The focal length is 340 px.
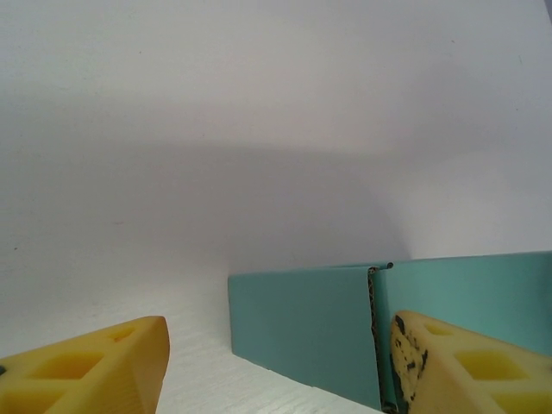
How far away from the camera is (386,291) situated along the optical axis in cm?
9.3

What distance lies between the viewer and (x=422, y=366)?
72mm

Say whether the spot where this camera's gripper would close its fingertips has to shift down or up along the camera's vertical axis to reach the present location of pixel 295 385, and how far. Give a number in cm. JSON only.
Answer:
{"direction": "down", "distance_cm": 6.4}

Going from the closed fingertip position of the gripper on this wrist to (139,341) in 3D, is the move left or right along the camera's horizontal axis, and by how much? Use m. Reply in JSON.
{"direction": "left", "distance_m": 0.033}

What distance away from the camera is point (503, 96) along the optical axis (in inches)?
15.40

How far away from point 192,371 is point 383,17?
311mm

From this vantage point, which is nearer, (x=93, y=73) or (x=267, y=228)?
(x=93, y=73)

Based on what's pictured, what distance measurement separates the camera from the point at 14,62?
5.71 inches

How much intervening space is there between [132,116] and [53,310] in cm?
9.5

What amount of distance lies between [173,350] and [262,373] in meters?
0.05

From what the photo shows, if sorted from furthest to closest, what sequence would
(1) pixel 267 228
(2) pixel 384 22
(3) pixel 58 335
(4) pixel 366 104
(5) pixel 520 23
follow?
(5) pixel 520 23 > (2) pixel 384 22 > (4) pixel 366 104 > (1) pixel 267 228 > (3) pixel 58 335

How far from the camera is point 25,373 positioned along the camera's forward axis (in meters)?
0.06

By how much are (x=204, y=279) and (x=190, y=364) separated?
0.04 m

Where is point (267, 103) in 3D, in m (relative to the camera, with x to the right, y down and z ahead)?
(-0.003, -0.065, 0.212)

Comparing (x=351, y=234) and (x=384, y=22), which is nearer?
(x=351, y=234)

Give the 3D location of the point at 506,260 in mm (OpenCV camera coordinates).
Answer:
(91, 21, 131)

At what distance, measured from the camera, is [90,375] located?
0.205 ft

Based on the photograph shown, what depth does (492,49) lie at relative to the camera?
1.318ft

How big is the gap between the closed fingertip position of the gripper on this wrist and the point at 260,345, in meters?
0.06

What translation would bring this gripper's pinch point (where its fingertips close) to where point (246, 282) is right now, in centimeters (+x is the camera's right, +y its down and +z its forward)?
(-1.4, 0.0, 6.3)

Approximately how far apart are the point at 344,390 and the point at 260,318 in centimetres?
5.2

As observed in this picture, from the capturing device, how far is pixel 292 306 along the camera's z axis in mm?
122

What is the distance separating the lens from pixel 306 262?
204mm

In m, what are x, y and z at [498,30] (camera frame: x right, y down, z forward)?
(0.285, -0.222, 0.422)

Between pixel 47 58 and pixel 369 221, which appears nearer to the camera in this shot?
pixel 47 58

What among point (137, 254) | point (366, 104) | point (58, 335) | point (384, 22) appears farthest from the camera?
point (384, 22)

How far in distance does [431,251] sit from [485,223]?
0.09 metres
